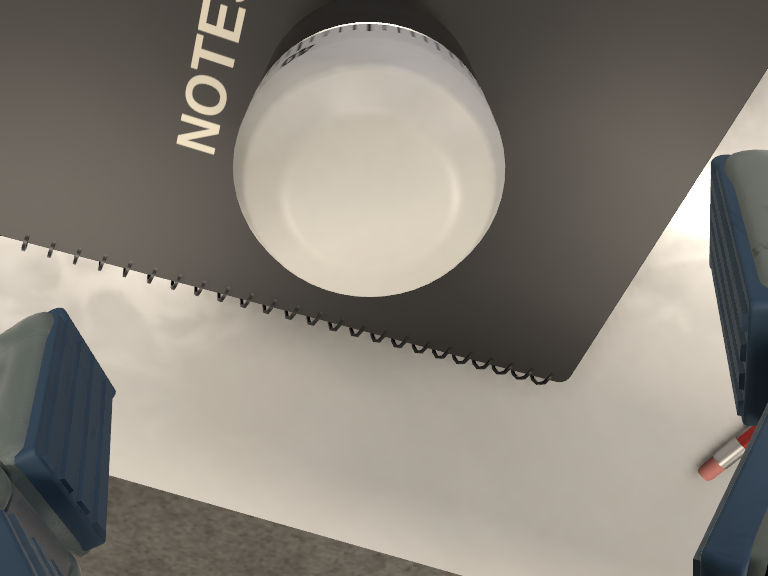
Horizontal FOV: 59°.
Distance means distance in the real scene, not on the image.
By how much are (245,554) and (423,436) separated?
1414mm

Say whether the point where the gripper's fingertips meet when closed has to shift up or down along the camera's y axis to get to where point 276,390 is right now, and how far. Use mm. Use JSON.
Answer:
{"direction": "down", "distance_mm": 41}

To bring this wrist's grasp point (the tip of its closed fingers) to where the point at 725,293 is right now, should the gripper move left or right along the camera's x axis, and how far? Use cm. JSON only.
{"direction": "right", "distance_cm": 5.2}

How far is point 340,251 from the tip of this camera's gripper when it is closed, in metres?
0.031

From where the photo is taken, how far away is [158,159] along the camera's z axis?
210mm

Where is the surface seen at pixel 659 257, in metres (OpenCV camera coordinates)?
(0.099, -0.011, 0.246)

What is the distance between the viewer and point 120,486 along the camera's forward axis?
1.425 meters

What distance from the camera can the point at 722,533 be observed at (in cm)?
6.1

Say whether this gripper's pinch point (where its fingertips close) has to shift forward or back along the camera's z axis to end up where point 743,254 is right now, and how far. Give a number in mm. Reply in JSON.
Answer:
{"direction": "back", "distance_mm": 34}

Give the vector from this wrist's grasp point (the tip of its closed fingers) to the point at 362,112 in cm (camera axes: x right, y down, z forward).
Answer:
(-0.4, -3.6, 1.1)

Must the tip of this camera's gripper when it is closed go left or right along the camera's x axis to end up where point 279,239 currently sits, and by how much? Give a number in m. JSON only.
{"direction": "left", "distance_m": 0.024}

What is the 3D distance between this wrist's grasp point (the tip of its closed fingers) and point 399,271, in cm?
3.3

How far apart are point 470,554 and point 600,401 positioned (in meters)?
0.111

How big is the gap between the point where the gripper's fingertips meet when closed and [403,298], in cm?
11.3

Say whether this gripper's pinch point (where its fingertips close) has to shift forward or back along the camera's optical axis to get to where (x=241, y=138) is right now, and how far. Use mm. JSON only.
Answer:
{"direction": "forward", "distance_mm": 22}

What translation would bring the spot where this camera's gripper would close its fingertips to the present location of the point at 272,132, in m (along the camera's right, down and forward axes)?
(-0.023, -0.033, 0.015)

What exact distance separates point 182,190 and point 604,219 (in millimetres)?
136

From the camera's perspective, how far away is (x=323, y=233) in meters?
0.153

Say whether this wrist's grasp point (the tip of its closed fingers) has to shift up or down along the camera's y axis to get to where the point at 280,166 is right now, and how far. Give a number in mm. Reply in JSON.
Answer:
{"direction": "up", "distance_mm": 26}

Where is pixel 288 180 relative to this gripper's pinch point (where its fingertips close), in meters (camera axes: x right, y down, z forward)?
(-0.020, -0.024, 0.019)
